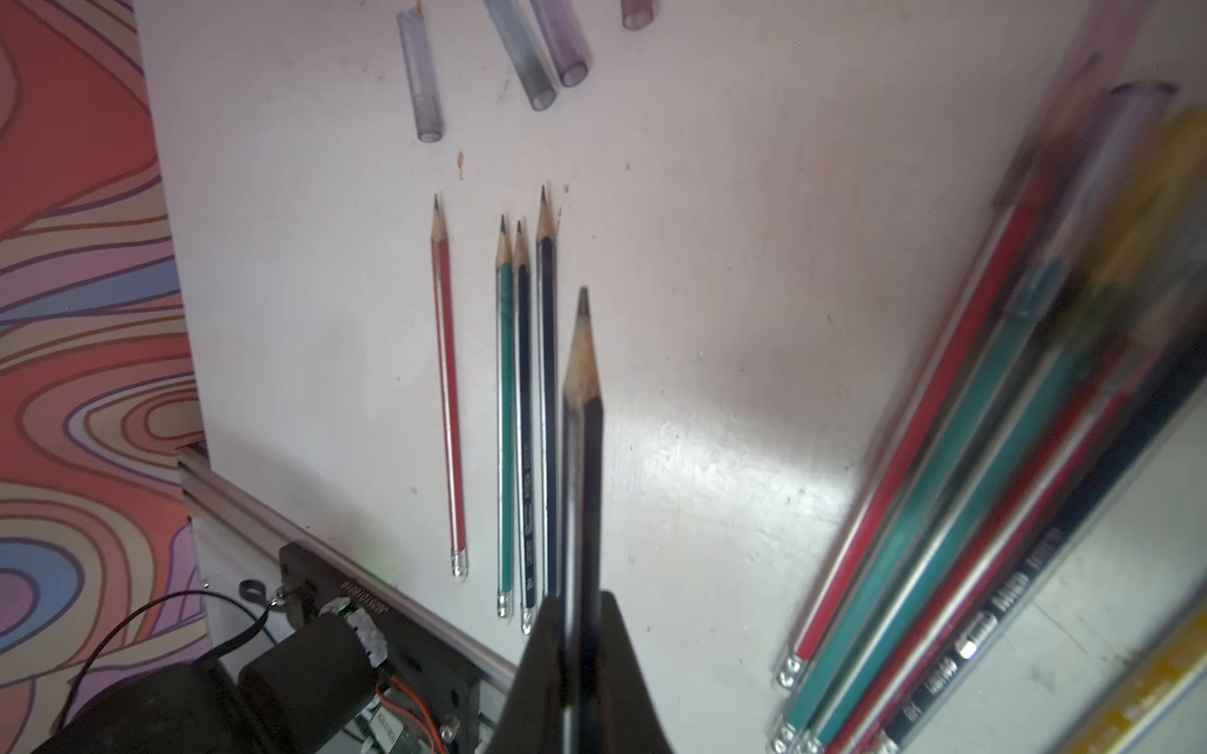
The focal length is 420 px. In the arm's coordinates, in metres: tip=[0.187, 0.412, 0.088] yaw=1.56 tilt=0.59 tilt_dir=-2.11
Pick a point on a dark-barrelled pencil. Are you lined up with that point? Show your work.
Dark-barrelled pencil: pixel (522, 242)
Going straight down, the gripper lands at: (689, 486)
Gap right in the image ~ -0.076 m
Gap up in the image ~ 0.087 m
Image right, in the arm's axes = (cos(yaw), sin(yaw)) = (cos(1.56), sin(1.56)) = (0.011, 1.000)
Image up, in the arm's axes = (-sin(yaw), cos(yaw)) = (-1.000, 0.011)
Move = gap right * image right + gap up * image up = -0.076 * (0.011, 1.000) + 0.087 * (-1.000, 0.011) = (-0.088, -0.075) m
Target = tip + move = (0.187, 0.412) + (-0.088, -0.075) = (0.099, 0.337) m
Distance to move = sqrt((-0.088)**2 + (-0.075)**2) = 0.116 m
Lined up (within 0.02 m)? 0.116 >= 0.02, so no
